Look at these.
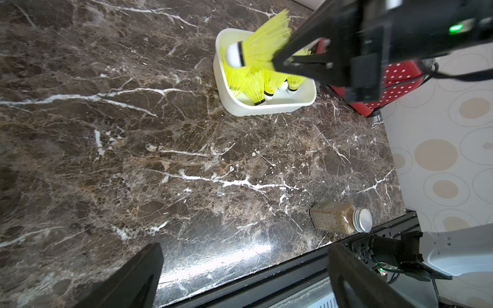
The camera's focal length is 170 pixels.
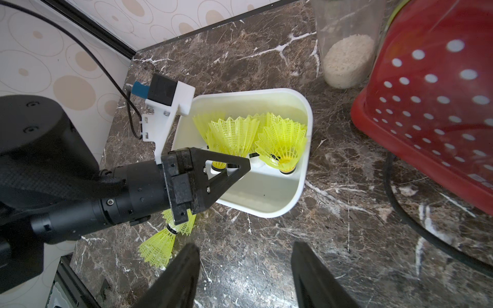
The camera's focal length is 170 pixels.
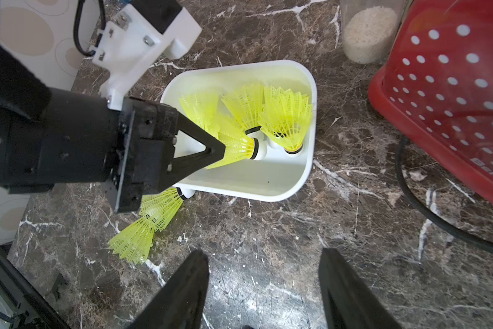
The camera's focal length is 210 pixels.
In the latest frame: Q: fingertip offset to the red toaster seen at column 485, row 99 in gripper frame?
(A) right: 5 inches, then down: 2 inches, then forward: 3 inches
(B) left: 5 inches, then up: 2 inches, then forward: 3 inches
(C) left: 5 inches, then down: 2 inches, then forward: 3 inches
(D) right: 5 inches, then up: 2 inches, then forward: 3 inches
D
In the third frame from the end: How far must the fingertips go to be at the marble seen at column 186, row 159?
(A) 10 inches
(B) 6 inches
A
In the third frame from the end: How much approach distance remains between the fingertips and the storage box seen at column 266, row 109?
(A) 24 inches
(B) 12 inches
B
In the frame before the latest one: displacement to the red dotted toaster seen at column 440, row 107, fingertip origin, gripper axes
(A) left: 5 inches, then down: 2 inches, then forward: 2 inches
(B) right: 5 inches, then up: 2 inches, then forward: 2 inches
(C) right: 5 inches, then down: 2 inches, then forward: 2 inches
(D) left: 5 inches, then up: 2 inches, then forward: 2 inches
B
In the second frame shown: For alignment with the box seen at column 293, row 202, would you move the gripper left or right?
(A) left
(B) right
B
